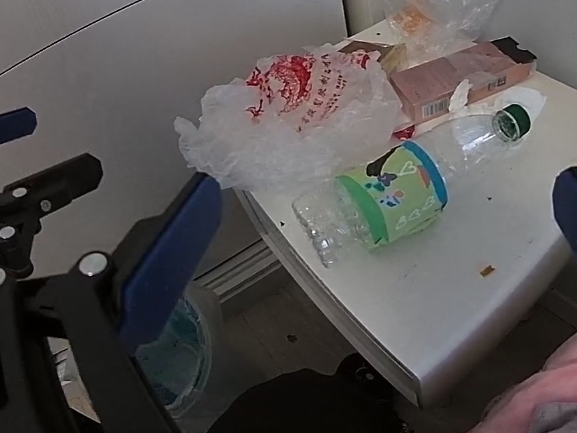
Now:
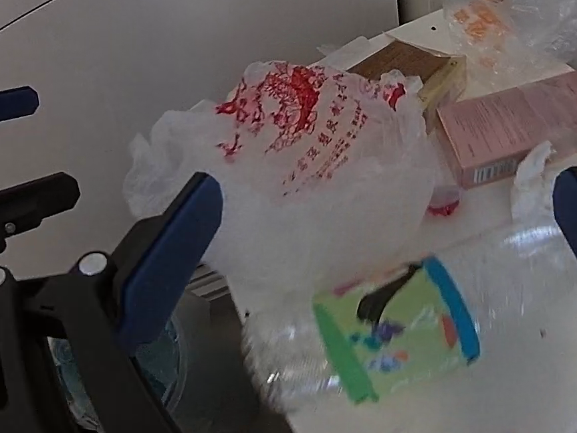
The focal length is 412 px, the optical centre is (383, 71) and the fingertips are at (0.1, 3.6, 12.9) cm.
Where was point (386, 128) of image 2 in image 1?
[360, 86]
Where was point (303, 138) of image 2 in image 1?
[303, 102]
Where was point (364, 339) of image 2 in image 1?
[374, 185]
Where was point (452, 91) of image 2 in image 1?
[398, 66]
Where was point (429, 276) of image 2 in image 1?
[406, 148]
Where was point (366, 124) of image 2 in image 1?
[346, 86]
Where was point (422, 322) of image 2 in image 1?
[407, 171]
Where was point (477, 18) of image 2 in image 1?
[409, 18]
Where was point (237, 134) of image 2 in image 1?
[260, 100]
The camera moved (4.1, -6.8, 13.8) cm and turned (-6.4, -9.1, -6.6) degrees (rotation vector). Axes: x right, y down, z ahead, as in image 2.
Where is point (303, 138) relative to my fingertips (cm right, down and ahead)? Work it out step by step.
In image 1: (303, 102)
Lens distortion: small
Corrected for the turn = (303, 102) rotated by (6.4, 9.1, 6.6) degrees = (369, 50)
Disparity in y = 50 - 138 = -88 px
Pixels from centre = 50 - 71 = -21 px
Depth = (focal length · move down - pixels from centre · move ahead) / disparity = (412 · (-6.8) - (-21) · 13.8) / (-88) = (-2801.6 - (-289.8)) / (-88) = -2511.8 / (-88) = 28.5 cm
Right of the camera = (x - centre x) · depth / focal length = (303 - 383) · 28.5 / 412 = -5.5 cm
Down from the camera = (y - centre y) · depth / focal length = (138 - 71) · 28.5 / 412 = 4.6 cm
Offset = (right, down, depth) - fingertips = (-5.5, 4.6, 28.5) - (0.1, 3.6, 12.9) = (-5.6, 1.0, 15.6) cm
Would closing now pinch that exact spot? no
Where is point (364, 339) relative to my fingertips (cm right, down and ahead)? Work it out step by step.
In image 1: (374, 185)
Lens distortion: too large to triangulate
Depth ≈ 15.5 cm
Right of the camera ≈ -0.8 cm
Down from the camera ≈ 11.9 cm
Offset = (right, down, depth) - fingertips = (-0.8, 11.9, 15.5) - (0.1, 3.6, 12.9) = (-0.9, 8.3, 2.6) cm
Would closing now pinch that exact spot? no
